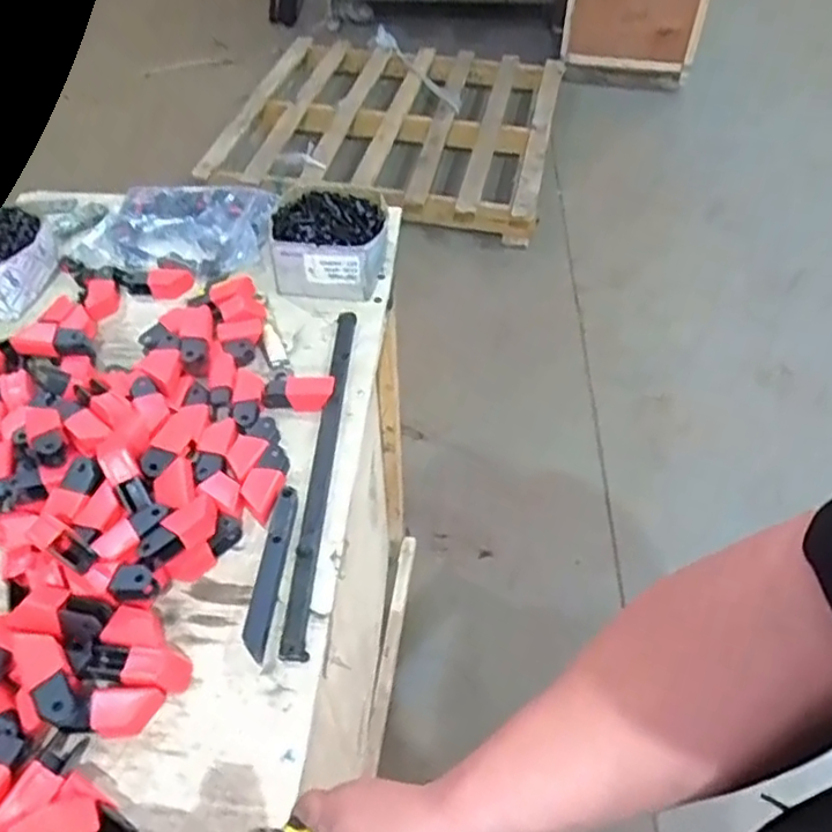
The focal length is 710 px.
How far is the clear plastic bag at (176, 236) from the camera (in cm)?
113.8
